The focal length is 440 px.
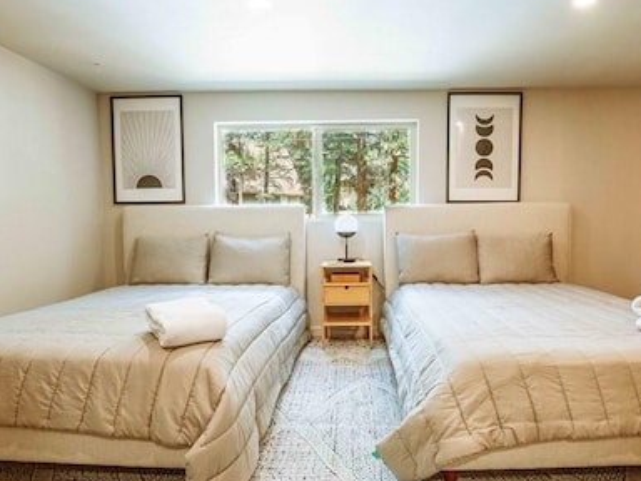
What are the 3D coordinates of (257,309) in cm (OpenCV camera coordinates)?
(-36, 41, 257)

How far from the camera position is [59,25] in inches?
104

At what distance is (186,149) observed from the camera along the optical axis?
403cm

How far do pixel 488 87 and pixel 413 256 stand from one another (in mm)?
1653

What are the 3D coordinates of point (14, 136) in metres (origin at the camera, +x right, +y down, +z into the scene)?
(-2.05, -0.70, 3.08)

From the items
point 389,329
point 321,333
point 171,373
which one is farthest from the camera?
point 321,333

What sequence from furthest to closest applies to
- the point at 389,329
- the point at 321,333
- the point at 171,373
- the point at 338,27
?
1. the point at 321,333
2. the point at 389,329
3. the point at 338,27
4. the point at 171,373

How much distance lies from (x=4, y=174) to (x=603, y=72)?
14.3ft

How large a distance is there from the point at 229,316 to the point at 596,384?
5.63ft

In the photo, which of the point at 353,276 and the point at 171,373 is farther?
the point at 353,276

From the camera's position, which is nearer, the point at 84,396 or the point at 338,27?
the point at 84,396

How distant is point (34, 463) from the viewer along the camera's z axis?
1.96 meters

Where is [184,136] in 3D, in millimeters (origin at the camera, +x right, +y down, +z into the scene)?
(-1206, -933, 4020)

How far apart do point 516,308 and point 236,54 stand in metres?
2.42

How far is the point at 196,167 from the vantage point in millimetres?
4034

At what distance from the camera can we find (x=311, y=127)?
4.00 metres

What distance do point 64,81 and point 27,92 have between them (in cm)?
47

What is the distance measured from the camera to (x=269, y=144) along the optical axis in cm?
406

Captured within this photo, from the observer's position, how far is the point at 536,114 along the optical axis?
12.5 ft

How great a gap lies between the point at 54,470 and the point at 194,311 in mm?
912

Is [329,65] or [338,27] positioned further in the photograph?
[329,65]

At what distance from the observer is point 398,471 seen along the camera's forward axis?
164cm

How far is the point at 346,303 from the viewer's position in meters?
3.42
